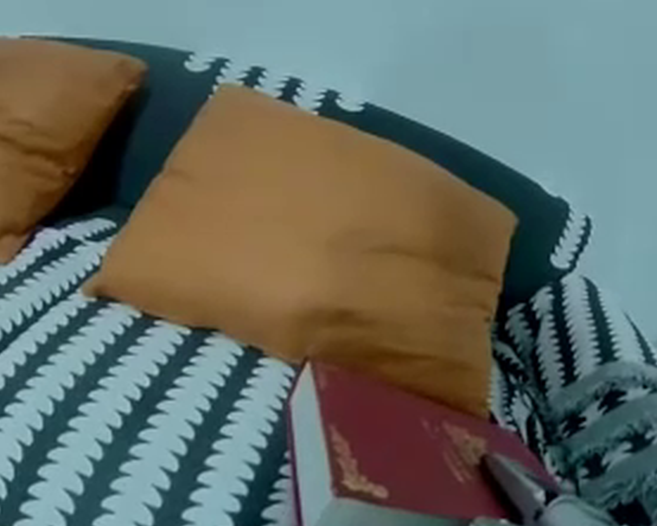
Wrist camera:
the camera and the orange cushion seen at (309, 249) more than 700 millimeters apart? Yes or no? no
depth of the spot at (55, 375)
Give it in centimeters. 27.5
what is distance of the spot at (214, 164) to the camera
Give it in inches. 17.1
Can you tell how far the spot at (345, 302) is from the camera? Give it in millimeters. 366
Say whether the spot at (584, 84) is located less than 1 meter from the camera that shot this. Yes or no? yes
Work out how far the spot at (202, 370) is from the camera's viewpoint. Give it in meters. 0.334
